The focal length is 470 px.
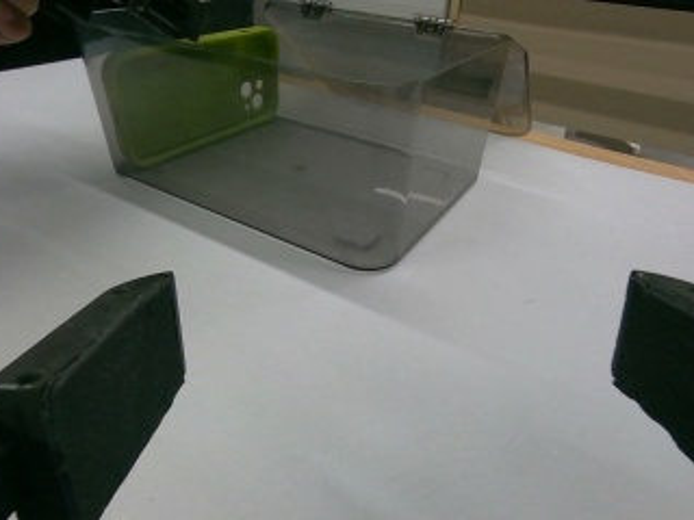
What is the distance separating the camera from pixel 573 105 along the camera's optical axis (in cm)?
134.3

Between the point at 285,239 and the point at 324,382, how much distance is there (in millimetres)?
102

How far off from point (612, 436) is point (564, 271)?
10.6cm

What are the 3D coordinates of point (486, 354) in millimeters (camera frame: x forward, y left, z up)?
(206, -62, -41)

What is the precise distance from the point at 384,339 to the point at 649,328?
135 mm

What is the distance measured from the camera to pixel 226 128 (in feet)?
0.819

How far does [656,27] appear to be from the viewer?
3.709ft

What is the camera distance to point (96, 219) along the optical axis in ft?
0.925

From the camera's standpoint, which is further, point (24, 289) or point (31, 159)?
point (31, 159)

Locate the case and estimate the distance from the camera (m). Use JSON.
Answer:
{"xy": [189, 96], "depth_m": 0.252}

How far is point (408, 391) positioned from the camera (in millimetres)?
188

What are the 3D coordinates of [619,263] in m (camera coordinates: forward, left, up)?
(0.267, -0.157, -0.002)

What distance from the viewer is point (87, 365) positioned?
0.062 m

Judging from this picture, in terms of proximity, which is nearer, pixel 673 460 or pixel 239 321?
pixel 673 460

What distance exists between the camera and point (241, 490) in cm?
15.3

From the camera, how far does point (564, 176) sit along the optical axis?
36.0cm

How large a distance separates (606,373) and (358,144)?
14.7 cm

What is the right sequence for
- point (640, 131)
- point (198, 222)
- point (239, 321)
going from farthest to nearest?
1. point (640, 131)
2. point (198, 222)
3. point (239, 321)
